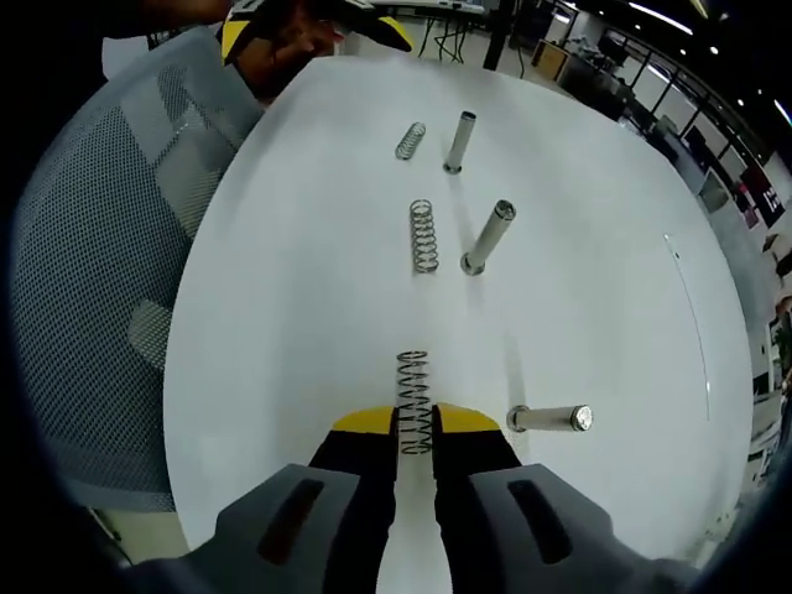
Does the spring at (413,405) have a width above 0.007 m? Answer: yes
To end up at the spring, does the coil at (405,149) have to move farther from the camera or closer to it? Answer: closer
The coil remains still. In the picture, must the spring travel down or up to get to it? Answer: up
